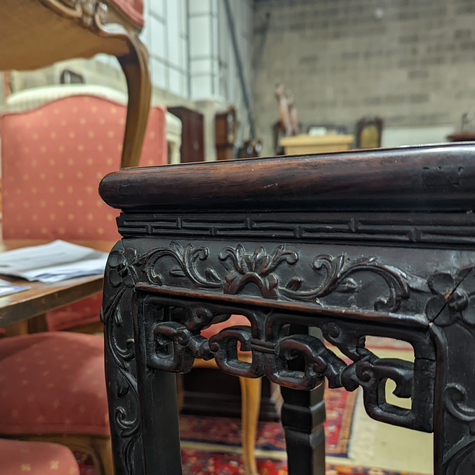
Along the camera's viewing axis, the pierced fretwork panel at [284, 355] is 410mm out.
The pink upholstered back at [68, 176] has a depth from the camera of 1223mm.
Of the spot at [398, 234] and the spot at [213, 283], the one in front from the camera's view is the spot at [398, 234].
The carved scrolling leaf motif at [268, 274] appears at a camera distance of 395mm.
